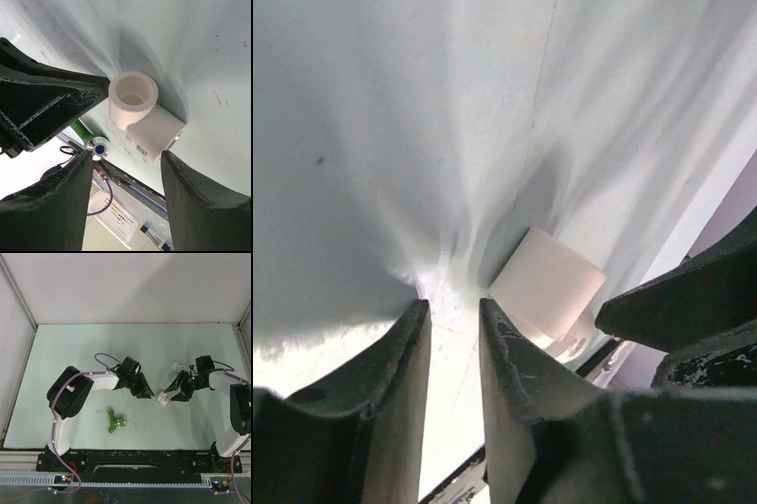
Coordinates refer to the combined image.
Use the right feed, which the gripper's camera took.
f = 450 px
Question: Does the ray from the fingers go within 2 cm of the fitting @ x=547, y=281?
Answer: no

